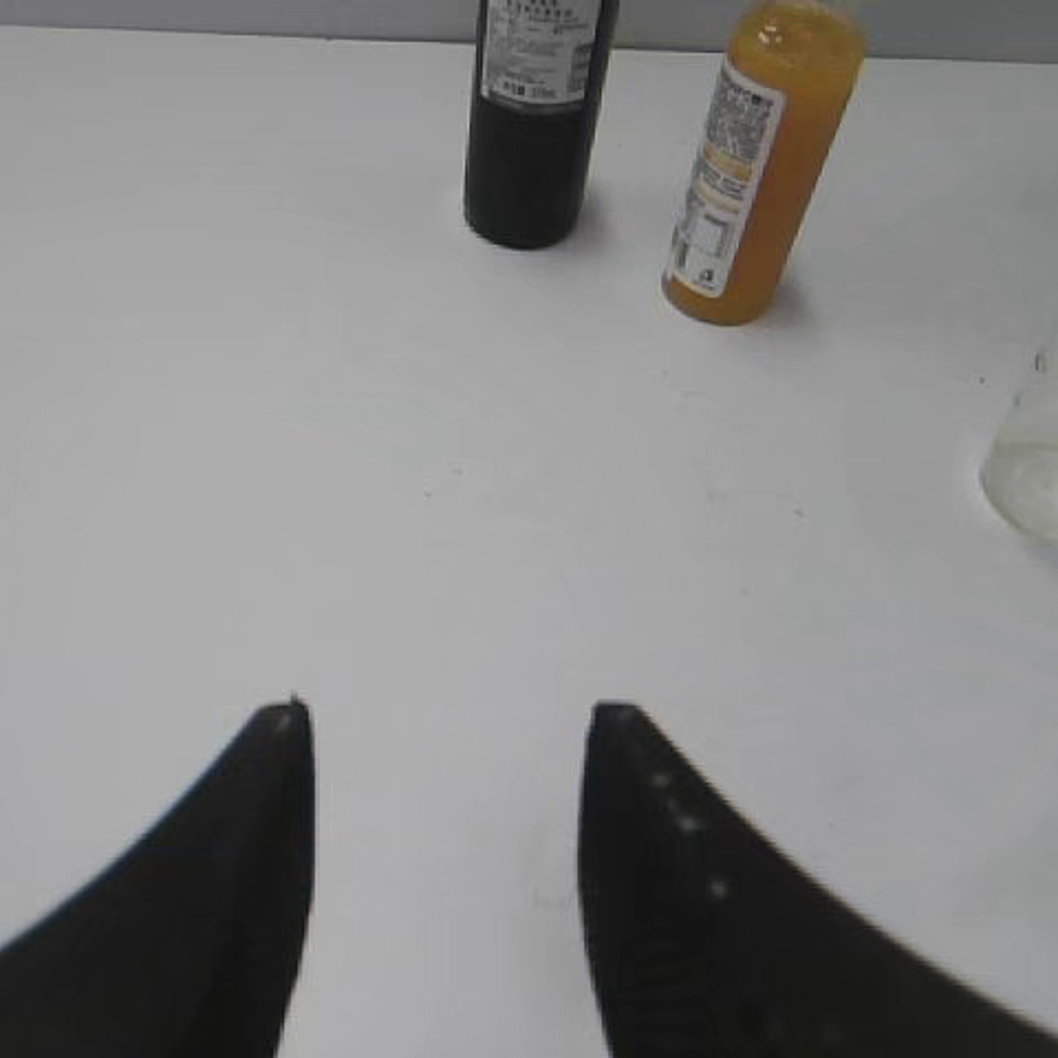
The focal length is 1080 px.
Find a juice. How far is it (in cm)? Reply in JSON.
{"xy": [536, 111], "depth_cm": 48.6}
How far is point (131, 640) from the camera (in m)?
0.391
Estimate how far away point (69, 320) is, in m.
0.495
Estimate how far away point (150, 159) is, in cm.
57.7
